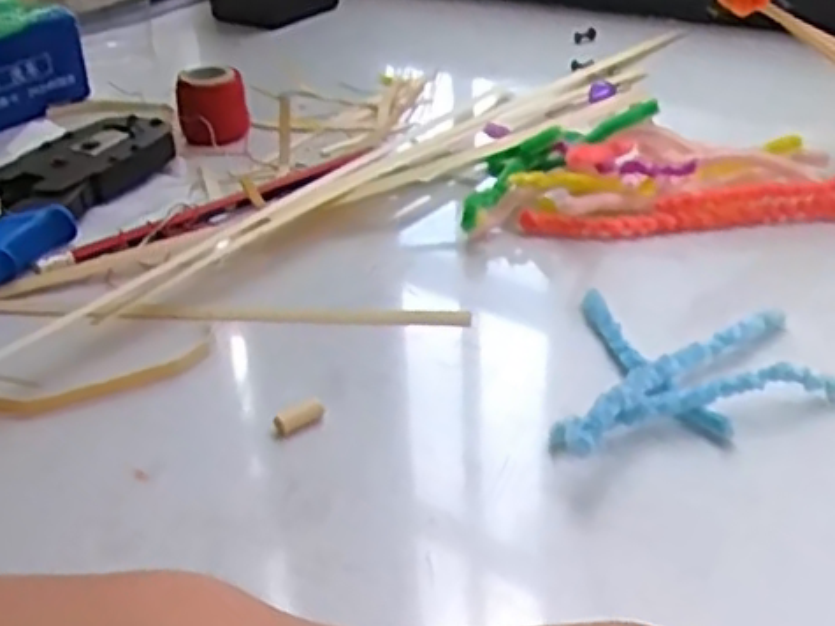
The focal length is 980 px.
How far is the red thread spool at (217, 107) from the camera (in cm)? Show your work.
Edge pixels: (212, 66), (212, 148)
Real size: about 4.1 cm
Size in pixels = 148 - 66 = 82 px
Distance = focal length * real size / size in pixels = 980 * 4.1 / 82 = 49.0 cm
